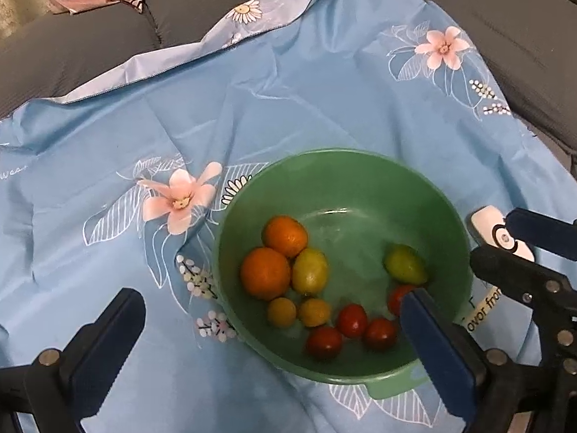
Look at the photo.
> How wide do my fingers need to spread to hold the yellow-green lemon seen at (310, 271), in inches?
A grasp on the yellow-green lemon seen at (310, 271) requires a jaw opening of about 1.3 inches.
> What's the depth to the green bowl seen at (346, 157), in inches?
In this image, the depth of the green bowl seen at (346, 157) is roughly 11.1 inches.
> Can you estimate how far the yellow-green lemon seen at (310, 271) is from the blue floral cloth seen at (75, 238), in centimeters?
The actual distance between the blue floral cloth seen at (75, 238) and the yellow-green lemon seen at (310, 271) is close to 25.5 centimeters.
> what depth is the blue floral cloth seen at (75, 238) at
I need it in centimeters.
The blue floral cloth seen at (75, 238) sits 28.8 centimeters from the camera.
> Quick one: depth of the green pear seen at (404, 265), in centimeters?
The green pear seen at (404, 265) sits 25.5 centimeters from the camera.
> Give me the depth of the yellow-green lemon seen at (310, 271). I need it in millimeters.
The camera sees the yellow-green lemon seen at (310, 271) at a depth of 257 millimeters.
